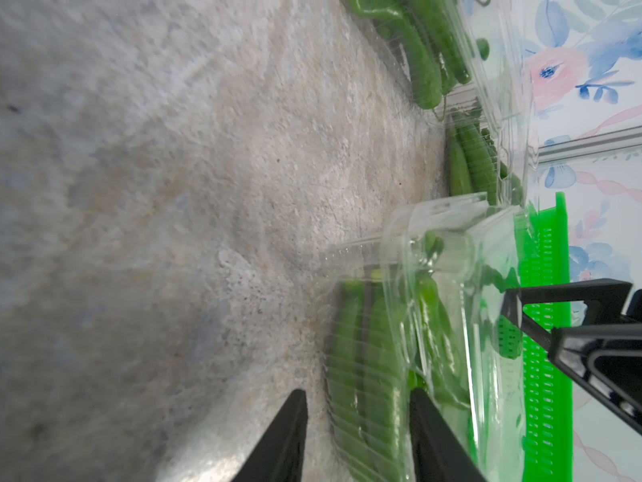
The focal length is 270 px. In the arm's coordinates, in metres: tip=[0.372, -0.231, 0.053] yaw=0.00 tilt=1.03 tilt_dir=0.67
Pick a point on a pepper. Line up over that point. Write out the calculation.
Pepper: at (344, 375)
Spot straight below the gripper: (290, 374)
Error right in the picture ≈ 0.022 m
Error up in the picture ≈ -0.005 m
Picture right, in the arm's axes = (cos(yaw), sin(yaw)) = (cos(0.00), sin(0.00)) = (1.000, 0.000)
Picture up, in the arm's axes = (-sin(yaw), cos(yaw)) = (0.000, 1.000)
Move = error right * picture right + error up * picture up = 0.022 * (1.000, 0.000) + (-0.005) * (0.000, 1.000) = (0.022, -0.005) m
Goal = tip + move = (0.372, -0.231) + (0.022, -0.005) = (0.394, -0.236) m
Length of the move = sqrt(0.022^2 + (-0.005)^2) = 0.023 m
Lined up already (within 0.02 m)? 0.023 >= 0.02, so no
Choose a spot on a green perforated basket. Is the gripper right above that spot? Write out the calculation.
Green perforated basket: at (542, 253)
Spot straight below the gripper: (290, 374)
Error right in the picture ≈ 0.315 m
Error up in the picture ≈ 0.060 m
Picture right, in the arm's axes = (cos(yaw), sin(yaw)) = (cos(0.00), sin(0.00)) = (1.000, 0.000)
Picture up, in the arm's axes = (-sin(yaw), cos(yaw)) = (0.000, 1.000)
Move = error right * picture right + error up * picture up = 0.315 * (1.000, 0.000) + 0.060 * (0.000, 1.000) = (0.315, 0.060) m
Goal = tip + move = (0.372, -0.231) + (0.315, 0.060) = (0.687, -0.171) m
Length of the move = sqrt(0.315^2 + 0.060^2) = 0.321 m
Lined up (within 0.02 m)? 0.321 >= 0.02, so no
